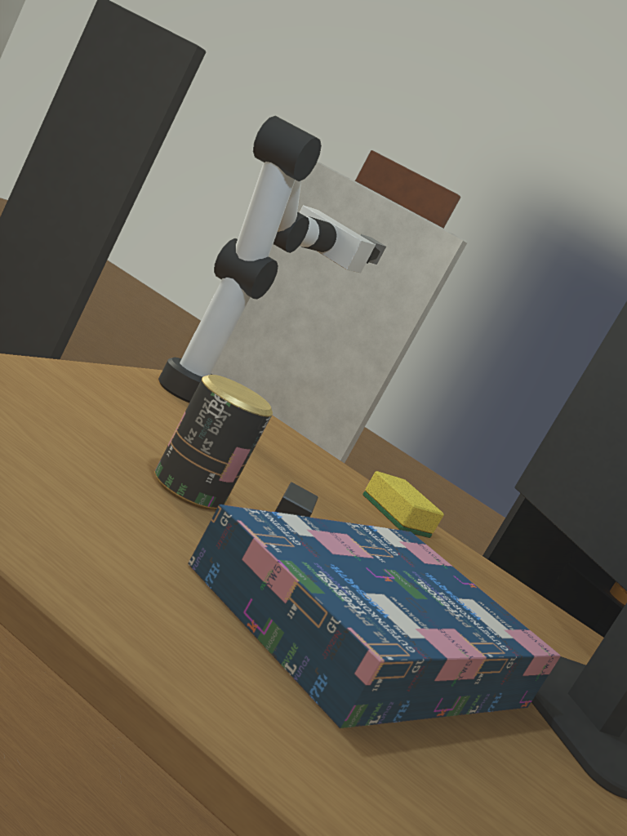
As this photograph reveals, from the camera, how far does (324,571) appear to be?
2.509ft

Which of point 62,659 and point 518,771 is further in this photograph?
point 518,771

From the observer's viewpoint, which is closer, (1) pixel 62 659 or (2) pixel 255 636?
(1) pixel 62 659

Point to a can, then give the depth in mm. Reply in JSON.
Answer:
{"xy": [213, 442], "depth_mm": 904}

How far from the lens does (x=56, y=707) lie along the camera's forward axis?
1.938 metres

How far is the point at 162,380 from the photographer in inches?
48.99

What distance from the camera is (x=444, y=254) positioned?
9.808ft

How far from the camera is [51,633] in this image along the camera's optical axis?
0.625 m

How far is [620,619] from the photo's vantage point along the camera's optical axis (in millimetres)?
912

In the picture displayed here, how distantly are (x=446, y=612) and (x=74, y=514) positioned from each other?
31.1 centimetres

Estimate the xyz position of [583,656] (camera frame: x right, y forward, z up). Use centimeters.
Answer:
(29.8, 109.6, -26.4)

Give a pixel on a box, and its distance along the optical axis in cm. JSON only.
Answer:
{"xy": [369, 618], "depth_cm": 72.3}

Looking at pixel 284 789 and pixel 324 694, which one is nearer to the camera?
pixel 284 789

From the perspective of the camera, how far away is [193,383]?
1231 millimetres

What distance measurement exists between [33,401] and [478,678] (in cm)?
49.6

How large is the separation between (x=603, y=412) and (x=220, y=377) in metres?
0.422

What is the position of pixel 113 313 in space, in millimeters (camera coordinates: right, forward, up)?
(-1071, 5320, 558)

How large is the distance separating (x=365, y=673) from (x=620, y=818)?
0.866 ft

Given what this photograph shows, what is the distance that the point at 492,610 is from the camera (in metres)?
0.887
